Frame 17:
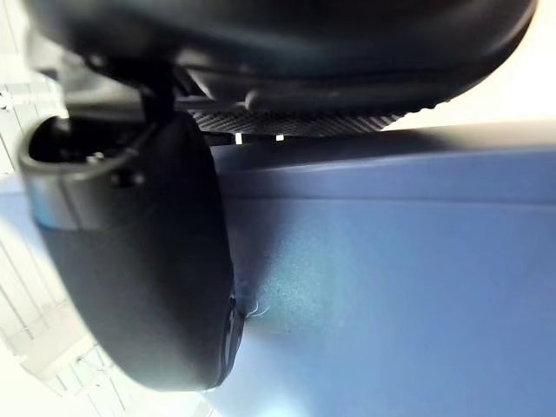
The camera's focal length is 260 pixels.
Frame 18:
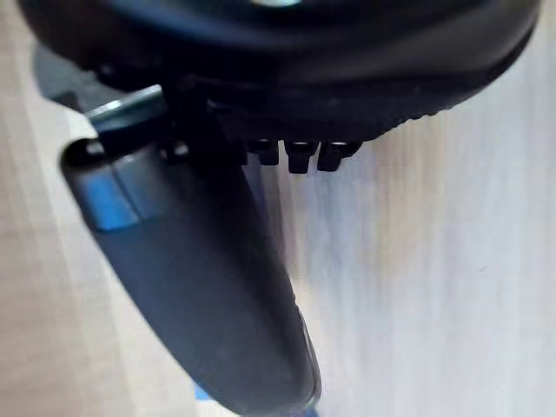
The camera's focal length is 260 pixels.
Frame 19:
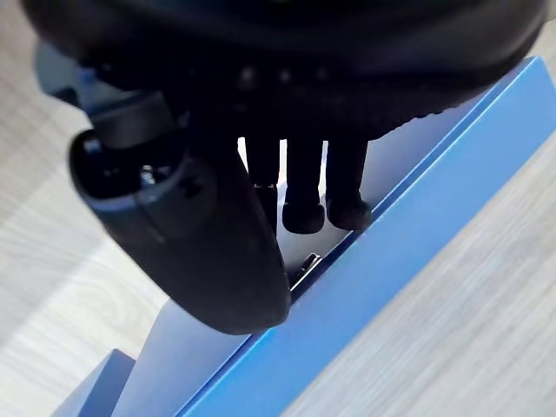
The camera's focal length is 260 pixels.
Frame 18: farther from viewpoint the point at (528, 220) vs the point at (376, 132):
the point at (528, 220)
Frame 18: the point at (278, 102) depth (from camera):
5.3 cm
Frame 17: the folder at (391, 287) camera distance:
5.9 cm
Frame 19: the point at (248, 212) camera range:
6.5 cm
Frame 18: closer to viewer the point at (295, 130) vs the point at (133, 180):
the point at (133, 180)
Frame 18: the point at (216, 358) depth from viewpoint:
6.1 cm
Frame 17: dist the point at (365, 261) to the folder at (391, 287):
0.9 cm
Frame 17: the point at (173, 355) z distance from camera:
6.1 cm
